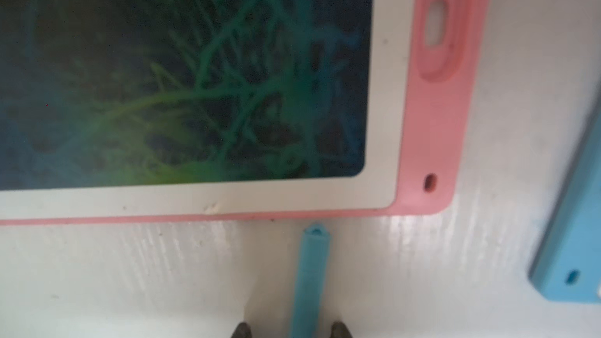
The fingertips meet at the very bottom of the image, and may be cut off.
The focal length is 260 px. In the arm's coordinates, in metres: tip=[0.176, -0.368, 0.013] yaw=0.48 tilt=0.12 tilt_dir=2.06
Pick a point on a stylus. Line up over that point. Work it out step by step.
Stylus: pixel (304, 301)
Spot straight below the gripper: (291, 336)
Error right in the image ≈ 0.004 m
Error up in the image ≈ 0.017 m
Image right, in the arm's axes = (cos(yaw), sin(yaw)) = (cos(0.48), sin(0.48)) = (0.887, 0.462)
Image up, in the arm's axes = (-sin(yaw), cos(yaw)) = (-0.462, 0.887)
Move = error right × image right + error up × image up = 0.004 × (0.887, 0.462) + 0.017 × (-0.462, 0.887) = (-0.004, 0.017) m
New position = tip + move = (0.176, -0.368) + (-0.004, 0.017) = (0.172, -0.351) m
Distance to move = √((-0.004)² + 0.017²) = 0.017 m
Lined up before moving (within 0.02 m)? 0.017 < 0.02, so yes
